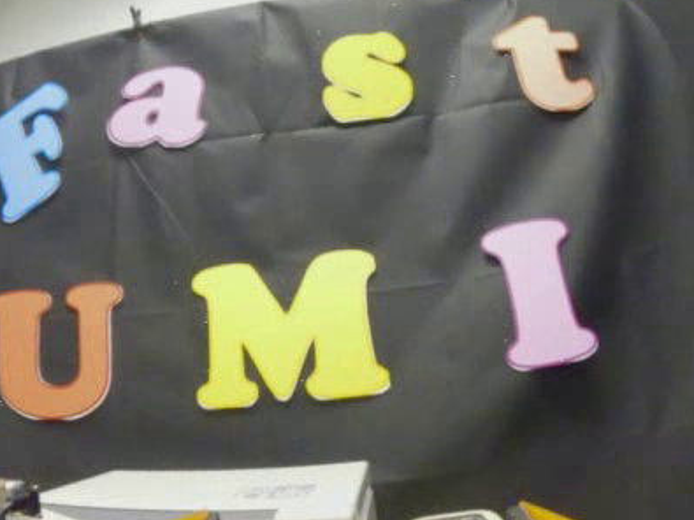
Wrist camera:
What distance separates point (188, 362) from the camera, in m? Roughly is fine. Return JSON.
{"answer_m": 1.01}
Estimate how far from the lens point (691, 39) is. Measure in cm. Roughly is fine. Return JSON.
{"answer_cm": 94}
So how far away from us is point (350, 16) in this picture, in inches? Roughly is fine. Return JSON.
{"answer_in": 49}
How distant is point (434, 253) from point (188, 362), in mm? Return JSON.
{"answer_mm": 514}
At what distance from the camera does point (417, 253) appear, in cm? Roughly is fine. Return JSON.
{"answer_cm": 104}
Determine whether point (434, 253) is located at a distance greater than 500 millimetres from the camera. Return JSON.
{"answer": true}
